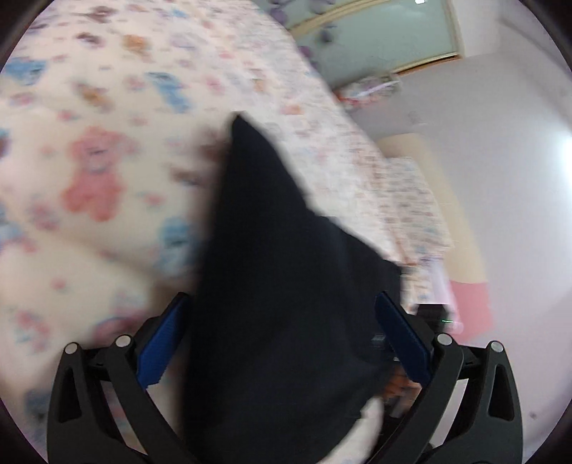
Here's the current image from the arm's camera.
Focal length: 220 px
Tell me how far into the scene the pillow at [410, 200] sits, measured from the camera.
(A) 109.3 centimetres (B) 270.7 centimetres (C) 426.0 centimetres (D) 172.0 centimetres
A
Distance of pixel [168, 155] from the lens?
(A) 6.2 centimetres (B) 46.5 centimetres (C) 23.7 centimetres (D) 12.1 centimetres
D
Please tell me the depth of the black pants at [286, 271] as seen from the camera.
(A) 35.6 centimetres (B) 12.8 centimetres (C) 21.3 centimetres (D) 59.4 centimetres
B
